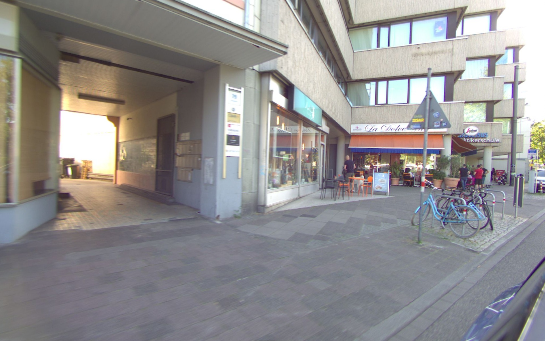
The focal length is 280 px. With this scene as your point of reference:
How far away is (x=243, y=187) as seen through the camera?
7079 millimetres

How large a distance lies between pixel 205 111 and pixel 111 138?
12.8m

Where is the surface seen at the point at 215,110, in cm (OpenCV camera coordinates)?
(-127, -130, 670)

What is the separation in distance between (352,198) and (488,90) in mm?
23114

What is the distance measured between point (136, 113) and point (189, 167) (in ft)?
21.3

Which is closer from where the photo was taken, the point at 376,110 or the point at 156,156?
the point at 156,156

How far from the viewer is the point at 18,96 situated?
456cm

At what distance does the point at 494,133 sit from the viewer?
2490 cm

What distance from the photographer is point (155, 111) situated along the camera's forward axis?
10964mm

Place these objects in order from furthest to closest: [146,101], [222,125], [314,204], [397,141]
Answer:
[397,141] → [146,101] → [314,204] → [222,125]

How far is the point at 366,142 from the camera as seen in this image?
1975 cm

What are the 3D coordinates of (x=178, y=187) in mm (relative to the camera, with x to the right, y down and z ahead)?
(-2880, 631, 9030)

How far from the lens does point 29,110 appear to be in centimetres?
493

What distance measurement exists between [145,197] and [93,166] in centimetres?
1107

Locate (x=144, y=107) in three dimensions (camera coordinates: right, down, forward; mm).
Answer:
(-5334, -2464, 12098)

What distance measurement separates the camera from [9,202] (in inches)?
167

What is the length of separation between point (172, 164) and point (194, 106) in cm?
216

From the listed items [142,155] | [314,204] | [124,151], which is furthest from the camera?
[124,151]

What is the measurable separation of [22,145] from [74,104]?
9.39 m

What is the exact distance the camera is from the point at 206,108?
7.04m

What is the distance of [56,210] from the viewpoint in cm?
658

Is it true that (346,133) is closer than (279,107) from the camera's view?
No
